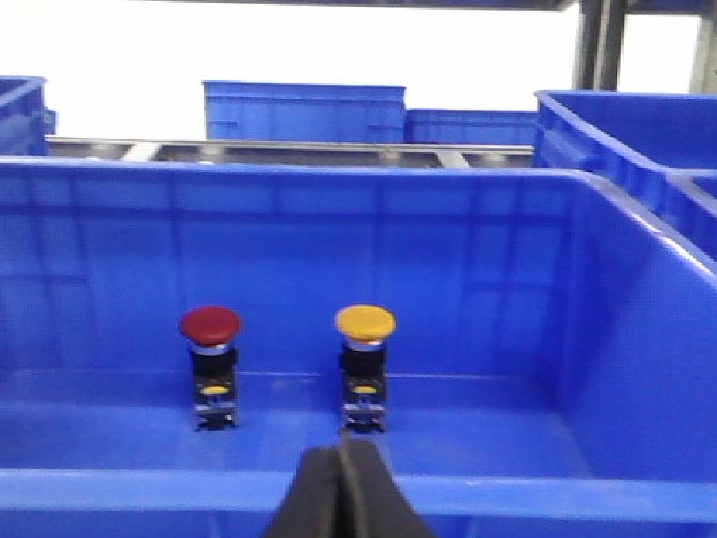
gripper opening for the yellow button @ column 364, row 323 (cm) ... 3.7
